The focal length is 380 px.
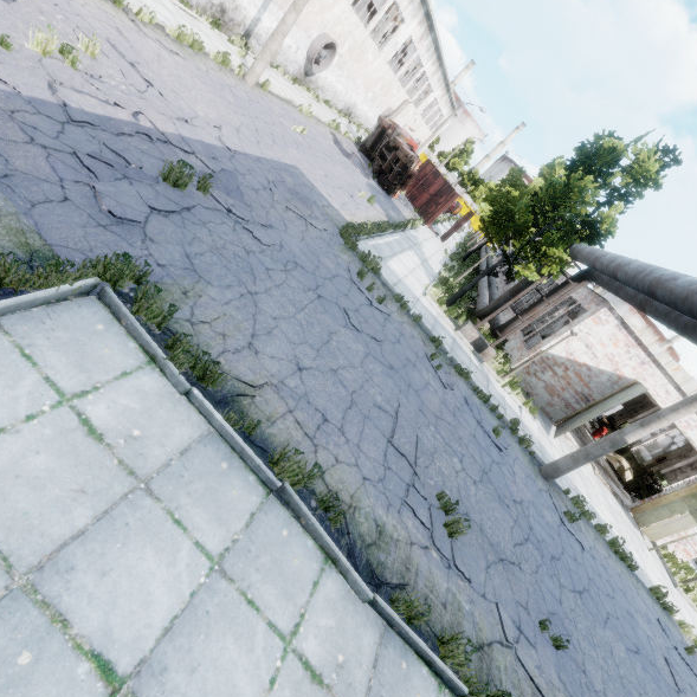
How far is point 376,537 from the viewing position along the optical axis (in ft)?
16.9

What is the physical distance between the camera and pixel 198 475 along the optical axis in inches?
153

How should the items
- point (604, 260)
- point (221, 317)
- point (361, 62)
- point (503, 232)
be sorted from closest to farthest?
point (221, 317) < point (604, 260) < point (503, 232) < point (361, 62)

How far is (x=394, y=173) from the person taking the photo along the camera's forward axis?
78.1ft

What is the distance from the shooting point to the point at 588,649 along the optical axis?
24.4ft

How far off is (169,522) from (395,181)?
2470 centimetres

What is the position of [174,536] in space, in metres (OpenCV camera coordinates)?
(-1.54, 1.66, 3.40)

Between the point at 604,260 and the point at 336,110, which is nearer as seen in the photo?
the point at 604,260

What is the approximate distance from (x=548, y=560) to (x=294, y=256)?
900 centimetres

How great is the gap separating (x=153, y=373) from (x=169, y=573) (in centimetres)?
202

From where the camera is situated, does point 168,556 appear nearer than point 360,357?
Yes

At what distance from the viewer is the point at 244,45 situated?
62.5ft

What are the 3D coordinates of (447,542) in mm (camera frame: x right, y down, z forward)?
(1622, 3149, 6181)

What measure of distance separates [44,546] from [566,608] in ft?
30.2

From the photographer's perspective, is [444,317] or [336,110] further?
[336,110]

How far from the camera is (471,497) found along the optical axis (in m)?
7.76

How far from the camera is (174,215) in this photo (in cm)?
630

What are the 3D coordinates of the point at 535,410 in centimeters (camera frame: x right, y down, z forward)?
(776, 253, 1561)

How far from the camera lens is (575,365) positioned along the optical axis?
1688 cm

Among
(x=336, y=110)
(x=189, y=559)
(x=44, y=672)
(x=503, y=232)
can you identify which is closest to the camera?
(x=44, y=672)

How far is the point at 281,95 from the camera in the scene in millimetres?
18693

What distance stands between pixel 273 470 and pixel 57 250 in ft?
11.6

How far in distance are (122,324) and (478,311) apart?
14311mm
